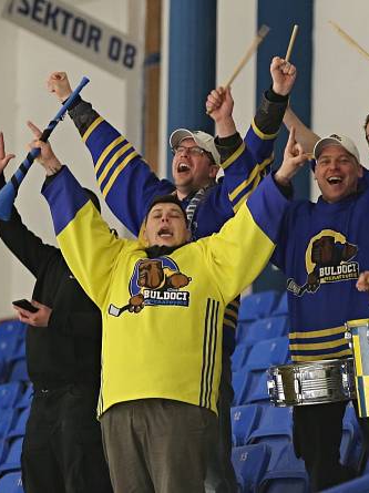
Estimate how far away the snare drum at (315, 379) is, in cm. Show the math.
Edges: (267, 387), (353, 379)
Actual size ≈ 33.1 cm
Apparent size = √((353 - 267)² + (387 - 379)²) = 86 px
Focal length ≈ 3350 px
Depth = focal length · actual size / apparent size = 3350 · 33.1 / 86 = 1289.4 cm
